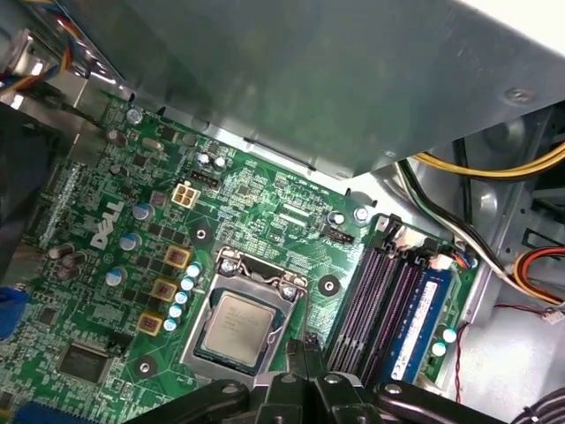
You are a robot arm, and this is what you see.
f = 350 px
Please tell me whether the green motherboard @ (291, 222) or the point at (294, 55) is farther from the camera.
the green motherboard @ (291, 222)
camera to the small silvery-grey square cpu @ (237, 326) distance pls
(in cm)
18.3 cm
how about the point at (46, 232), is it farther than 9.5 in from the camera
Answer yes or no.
no
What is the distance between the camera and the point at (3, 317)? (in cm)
16.5 cm
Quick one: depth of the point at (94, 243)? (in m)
0.180 m
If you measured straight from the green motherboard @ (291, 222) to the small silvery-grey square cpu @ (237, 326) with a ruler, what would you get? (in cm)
6.2 cm
